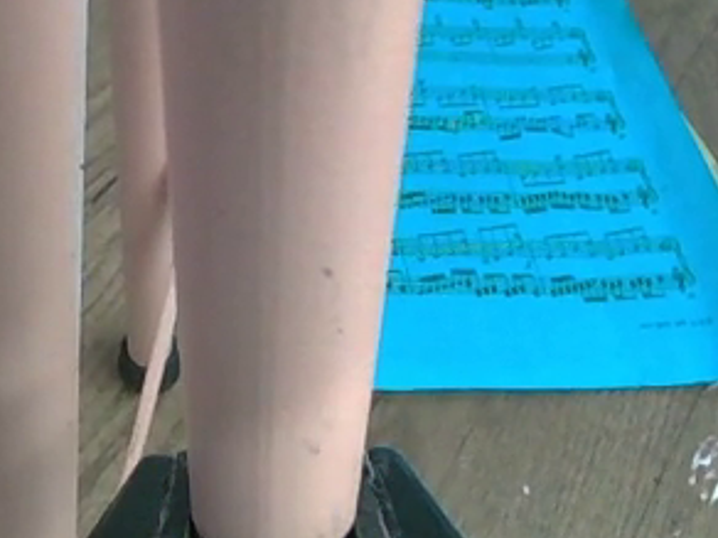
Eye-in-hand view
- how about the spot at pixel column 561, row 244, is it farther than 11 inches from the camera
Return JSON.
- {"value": true}
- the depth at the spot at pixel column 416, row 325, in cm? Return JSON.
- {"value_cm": 34.7}
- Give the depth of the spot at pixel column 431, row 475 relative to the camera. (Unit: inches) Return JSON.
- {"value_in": 12.6}
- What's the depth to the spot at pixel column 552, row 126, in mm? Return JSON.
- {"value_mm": 420}
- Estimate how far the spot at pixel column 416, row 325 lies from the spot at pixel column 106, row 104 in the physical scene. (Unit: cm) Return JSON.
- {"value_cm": 14.7}
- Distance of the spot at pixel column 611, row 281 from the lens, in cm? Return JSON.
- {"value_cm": 38.0}
